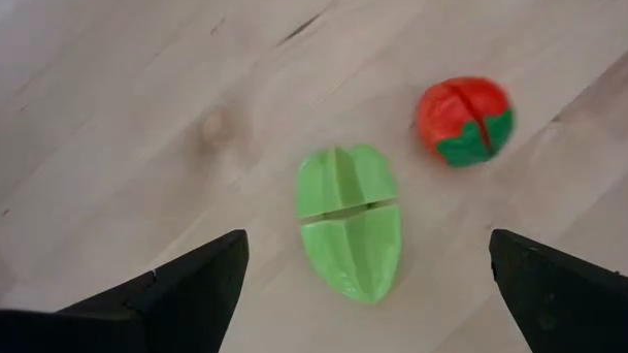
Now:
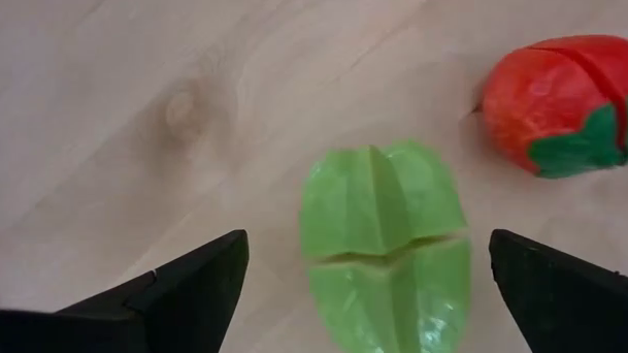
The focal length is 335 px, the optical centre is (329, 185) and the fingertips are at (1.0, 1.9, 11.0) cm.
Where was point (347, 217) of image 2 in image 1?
[322, 192]
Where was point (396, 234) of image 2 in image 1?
[351, 200]
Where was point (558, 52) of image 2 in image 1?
[450, 89]
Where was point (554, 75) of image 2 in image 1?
[446, 103]
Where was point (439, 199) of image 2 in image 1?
[381, 179]
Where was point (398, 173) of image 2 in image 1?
[355, 164]
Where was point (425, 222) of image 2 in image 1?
[371, 193]
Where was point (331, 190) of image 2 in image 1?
[313, 176]
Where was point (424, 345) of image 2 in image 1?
[371, 270]
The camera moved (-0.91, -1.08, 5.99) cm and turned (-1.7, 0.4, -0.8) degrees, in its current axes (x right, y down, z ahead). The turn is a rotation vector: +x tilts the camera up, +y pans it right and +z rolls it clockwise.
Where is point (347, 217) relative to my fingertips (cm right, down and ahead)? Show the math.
Same point in image 1: (322, 192)
Lens distortion: small
Corrected for the turn = (322, 192) rotated by (1.7, -0.4, 0.8) degrees = (320, 182)
Shift in y = 182 - 217 = -35 px
Pixels from centre = 182 - 185 = -3 px
Depth = (focal length * move down - pixels from centre * move ahead) / shift = (335 * (-1.08) - (-3) * 5.99) / (-35) = (-361.8 - (-17.97)) / (-35) = -343.83 / (-35) = 9.8 cm
Right of the camera = (x - centre x) * depth / focal length = (347 - 329) * 9.8 / 335 = 0.5 cm
Down from the camera = (y - centre y) * depth / focal length = (217 - 185) * 9.8 / 335 = 0.9 cm
From the fingertips = (right, down, depth) - fingertips = (0.5, 0.9, 9.8) - (1.0, 1.9, 11.0) = (-0.5, -1.0, -1.2) cm
Between the fingers? maybe
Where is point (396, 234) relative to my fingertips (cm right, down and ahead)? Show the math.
Same point in image 1: (351, 200)
Lens distortion: small
Corrected for the turn = (351, 200) rotated by (1.7, -0.4, 0.8) degrees = (348, 190)
Shift in x = 348 - 396 = -48 px
Pixels from centre = 348 - 329 = 19 px
Depth = (focal length * move right - pixels from centre * move ahead) / shift = (335 * (-0.91) - 19 * 5.99) / (-48) = (-304.85 - 113.81) / (-48) = -418.66 / (-48) = 8.7 cm
Right of the camera = (x - centre x) * depth / focal length = (396 - 329) * 8.7 / 335 = 1.7 cm
Down from the camera = (y - centre y) * depth / focal length = (234 - 185) * 8.7 / 335 = 1.3 cm
From the fingertips = (right, down, depth) - fingertips = (1.7, 1.3, 8.7) - (1.0, 1.9, 11.0) = (0.7, -0.6, -2.3) cm
Between the fingers? maybe
